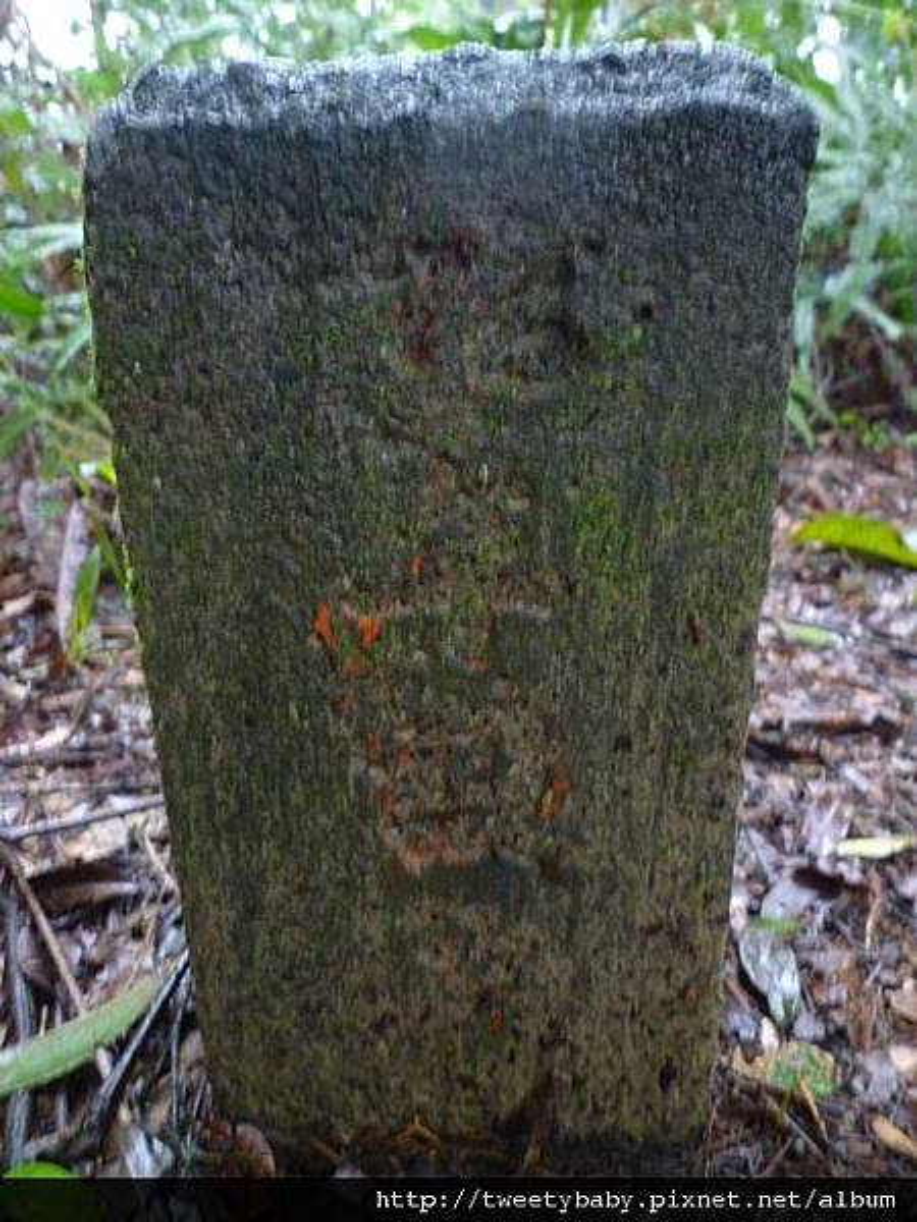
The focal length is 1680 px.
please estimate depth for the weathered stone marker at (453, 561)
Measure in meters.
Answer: 0.361
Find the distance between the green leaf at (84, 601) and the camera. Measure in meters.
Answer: 0.649
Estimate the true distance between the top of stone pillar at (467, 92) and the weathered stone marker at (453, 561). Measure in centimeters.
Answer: 9.6
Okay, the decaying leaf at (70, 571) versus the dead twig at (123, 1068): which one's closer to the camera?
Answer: dead twig
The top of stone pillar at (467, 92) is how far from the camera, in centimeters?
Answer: 33.2
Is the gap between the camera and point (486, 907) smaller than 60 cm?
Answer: yes
